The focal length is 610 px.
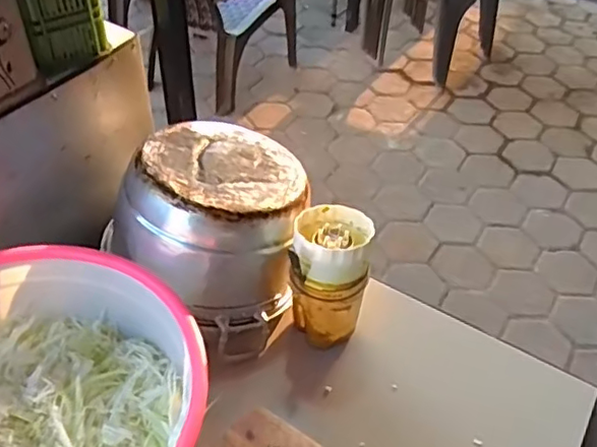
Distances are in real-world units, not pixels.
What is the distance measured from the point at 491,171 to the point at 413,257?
0.630 meters

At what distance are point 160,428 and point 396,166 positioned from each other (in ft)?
6.521

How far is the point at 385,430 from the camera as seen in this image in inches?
26.32

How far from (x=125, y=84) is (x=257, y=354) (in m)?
0.374

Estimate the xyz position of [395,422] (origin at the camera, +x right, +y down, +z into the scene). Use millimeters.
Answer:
(107, 221, 676)

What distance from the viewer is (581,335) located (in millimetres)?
1897

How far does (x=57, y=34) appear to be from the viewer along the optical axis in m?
0.664

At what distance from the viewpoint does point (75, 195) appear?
0.763 metres

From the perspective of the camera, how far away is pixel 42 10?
2.097 ft

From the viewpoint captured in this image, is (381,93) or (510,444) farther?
(381,93)

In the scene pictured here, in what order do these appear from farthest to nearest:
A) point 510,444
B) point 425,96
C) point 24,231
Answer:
point 425,96 > point 24,231 > point 510,444

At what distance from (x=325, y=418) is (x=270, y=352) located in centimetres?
10.5

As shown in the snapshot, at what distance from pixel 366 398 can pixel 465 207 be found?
1.766 meters

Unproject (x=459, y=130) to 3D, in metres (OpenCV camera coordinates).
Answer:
(0.710, -0.411, 2.689)

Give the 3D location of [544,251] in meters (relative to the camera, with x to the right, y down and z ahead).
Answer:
(0.890, 0.101, 2.201)

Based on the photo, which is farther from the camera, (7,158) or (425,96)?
(425,96)

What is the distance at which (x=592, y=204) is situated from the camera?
2.315m

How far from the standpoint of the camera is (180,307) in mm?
609

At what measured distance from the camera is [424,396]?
0.698 metres

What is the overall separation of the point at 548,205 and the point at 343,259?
1.975 metres

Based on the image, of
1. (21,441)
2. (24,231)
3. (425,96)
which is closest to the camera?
(21,441)

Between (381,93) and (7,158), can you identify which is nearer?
(7,158)

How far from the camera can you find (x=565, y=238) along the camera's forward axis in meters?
2.241
